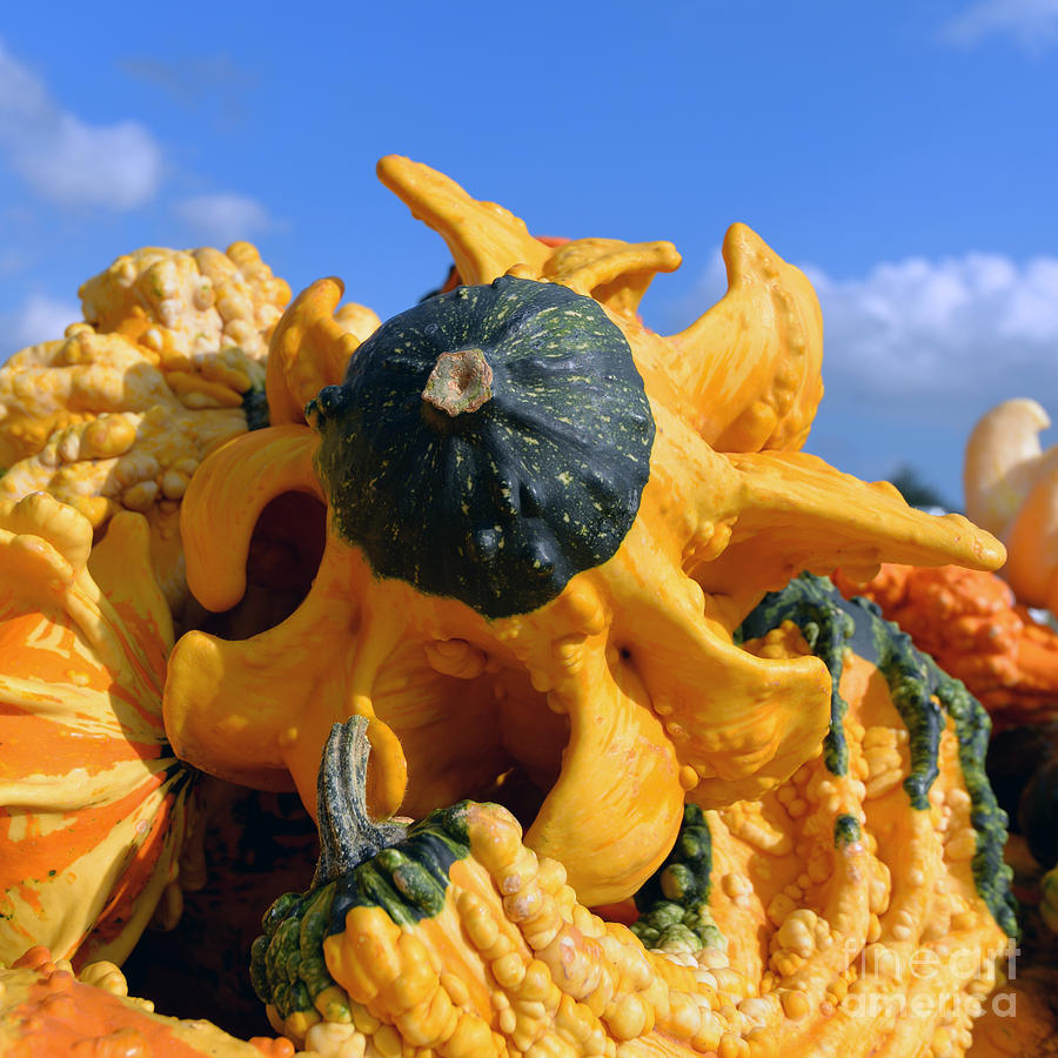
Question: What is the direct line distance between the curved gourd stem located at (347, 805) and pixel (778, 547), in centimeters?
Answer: 10.8

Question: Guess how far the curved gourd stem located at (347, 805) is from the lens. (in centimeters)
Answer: 29.7

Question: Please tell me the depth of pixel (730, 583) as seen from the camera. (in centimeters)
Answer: 35.2

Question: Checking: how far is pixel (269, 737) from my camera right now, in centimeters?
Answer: 32.9

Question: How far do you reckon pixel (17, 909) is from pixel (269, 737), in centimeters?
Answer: 5.8

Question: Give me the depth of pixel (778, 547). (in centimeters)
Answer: 34.4

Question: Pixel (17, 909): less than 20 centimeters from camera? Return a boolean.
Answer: False

